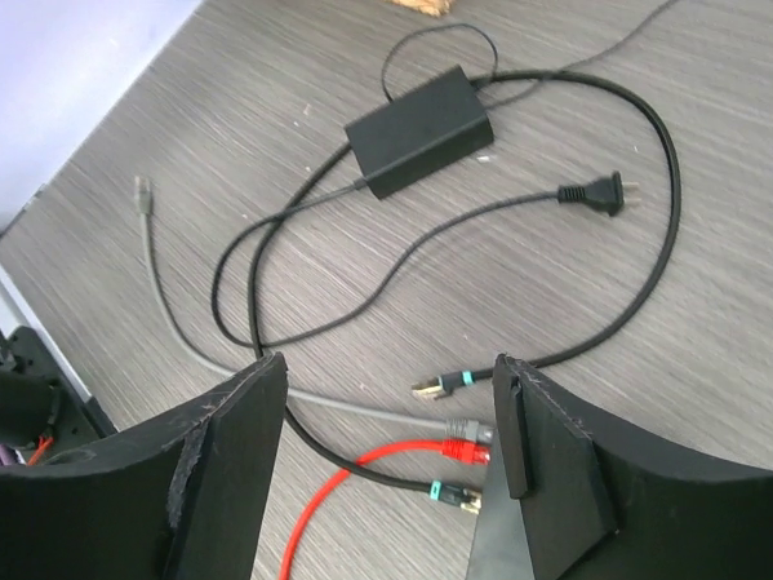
**Question:** To extend this photo's scene beyond the red plug, continuing away from the gripper, should I add canvas on the right or left edge?
A. right B. left
**Answer:** A

**Question:** If the photo were rotated 90 degrees clockwise, which would be further right: the black power brick at [432, 125] or the red plug?
A. the black power brick B. the red plug
**Answer:** A

